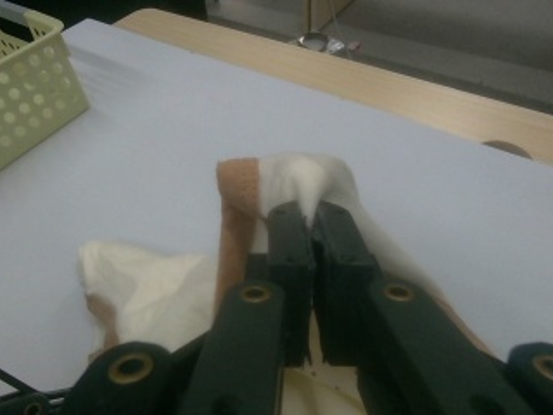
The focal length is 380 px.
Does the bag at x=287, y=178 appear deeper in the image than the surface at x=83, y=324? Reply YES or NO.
NO.
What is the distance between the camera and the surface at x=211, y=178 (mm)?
315 millimeters.
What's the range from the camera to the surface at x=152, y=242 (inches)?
11.0 inches.
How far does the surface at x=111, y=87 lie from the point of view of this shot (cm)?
41.1 centimeters.
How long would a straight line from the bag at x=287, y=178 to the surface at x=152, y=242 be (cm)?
18.8 centimeters.
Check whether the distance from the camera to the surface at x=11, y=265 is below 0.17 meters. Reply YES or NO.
NO.
